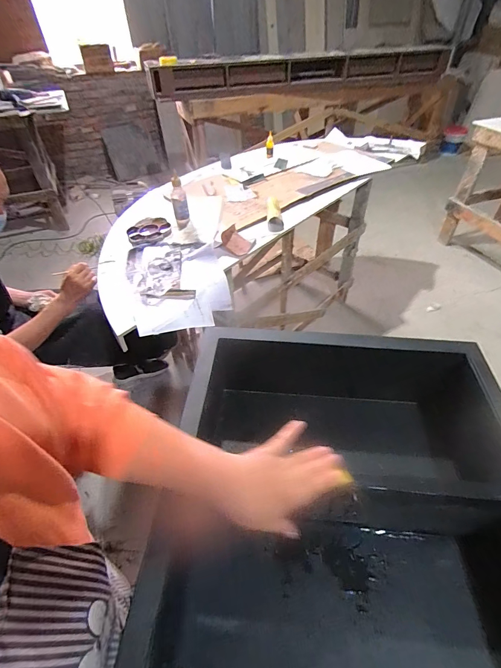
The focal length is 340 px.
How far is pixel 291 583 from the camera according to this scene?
0.52 m

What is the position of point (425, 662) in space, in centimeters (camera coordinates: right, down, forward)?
(22.6, 42.4, 44.2)

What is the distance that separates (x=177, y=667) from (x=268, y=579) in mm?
154

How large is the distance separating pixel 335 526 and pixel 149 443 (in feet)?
1.16

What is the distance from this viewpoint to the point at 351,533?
550 millimetres

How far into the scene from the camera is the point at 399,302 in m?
2.17

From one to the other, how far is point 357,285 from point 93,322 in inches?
62.82

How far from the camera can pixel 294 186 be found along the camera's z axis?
146.0cm

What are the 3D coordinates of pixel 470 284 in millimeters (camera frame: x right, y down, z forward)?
(1417, -321, 2209)

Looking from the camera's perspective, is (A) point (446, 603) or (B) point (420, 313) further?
(B) point (420, 313)

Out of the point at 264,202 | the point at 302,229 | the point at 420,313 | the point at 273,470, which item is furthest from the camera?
the point at 302,229

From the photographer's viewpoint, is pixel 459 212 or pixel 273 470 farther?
pixel 459 212

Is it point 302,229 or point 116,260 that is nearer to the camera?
point 116,260

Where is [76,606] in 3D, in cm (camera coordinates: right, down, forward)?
(-12.3, 19.3, 24.3)

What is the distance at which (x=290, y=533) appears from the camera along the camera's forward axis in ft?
1.45

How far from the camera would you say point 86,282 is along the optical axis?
0.99 metres

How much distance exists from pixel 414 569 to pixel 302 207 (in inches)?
46.28

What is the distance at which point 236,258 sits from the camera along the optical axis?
1.09 meters

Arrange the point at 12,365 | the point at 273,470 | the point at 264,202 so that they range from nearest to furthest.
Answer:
the point at 12,365 < the point at 273,470 < the point at 264,202

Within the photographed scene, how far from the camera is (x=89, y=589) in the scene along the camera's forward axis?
0.26 metres

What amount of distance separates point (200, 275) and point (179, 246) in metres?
0.17

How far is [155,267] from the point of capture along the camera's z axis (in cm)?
103.2

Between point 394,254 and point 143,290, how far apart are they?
211.0 cm
